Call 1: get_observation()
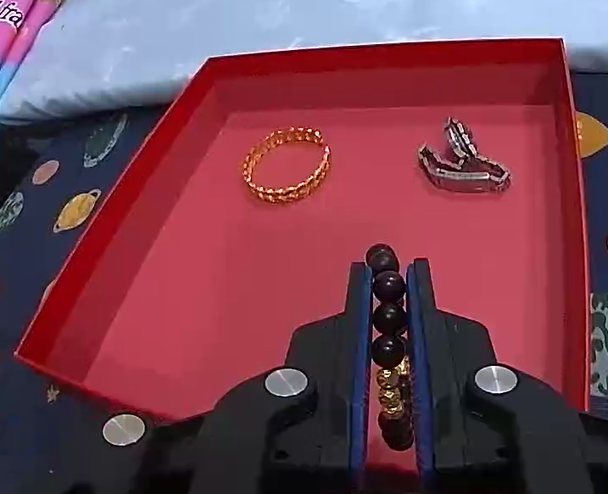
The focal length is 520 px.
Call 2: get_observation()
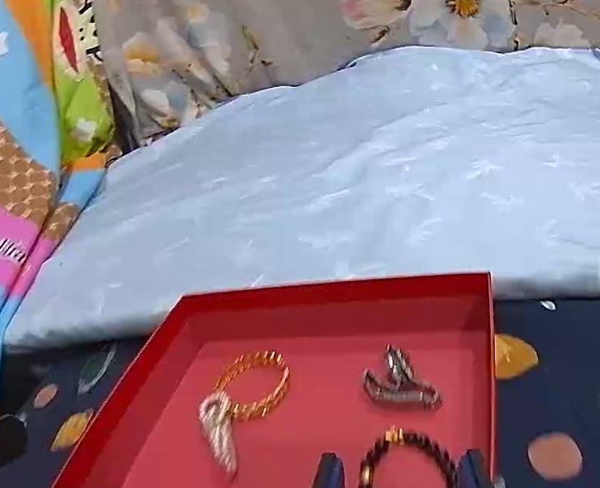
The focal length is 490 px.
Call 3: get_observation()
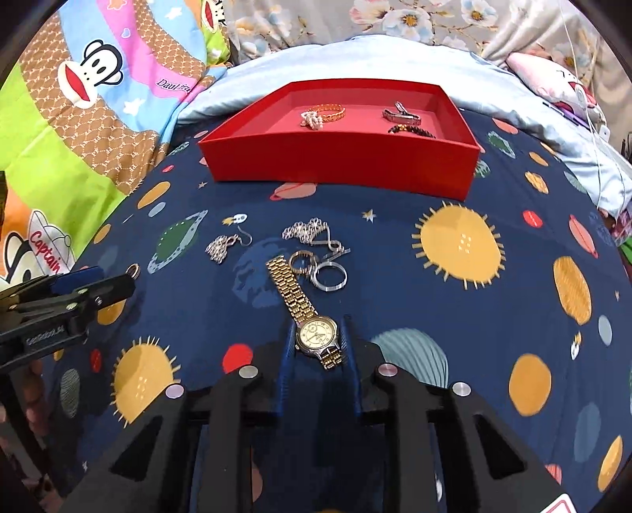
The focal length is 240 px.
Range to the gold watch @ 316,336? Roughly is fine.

Roughly 12 cm.

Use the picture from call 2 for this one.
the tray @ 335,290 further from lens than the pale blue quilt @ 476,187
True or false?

False.

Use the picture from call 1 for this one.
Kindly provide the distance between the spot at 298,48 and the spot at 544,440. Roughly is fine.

Roughly 30 cm.

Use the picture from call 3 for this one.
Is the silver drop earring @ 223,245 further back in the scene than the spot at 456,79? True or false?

False.

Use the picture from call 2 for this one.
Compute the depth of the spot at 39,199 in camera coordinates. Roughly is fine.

Roughly 68 cm.

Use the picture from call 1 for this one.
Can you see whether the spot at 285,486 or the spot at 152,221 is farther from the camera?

The spot at 152,221.

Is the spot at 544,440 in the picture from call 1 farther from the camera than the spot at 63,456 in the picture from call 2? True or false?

False.

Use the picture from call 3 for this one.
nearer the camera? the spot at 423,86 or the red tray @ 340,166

The red tray @ 340,166.

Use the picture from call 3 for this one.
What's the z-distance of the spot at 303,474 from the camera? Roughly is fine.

Roughly 8 cm.

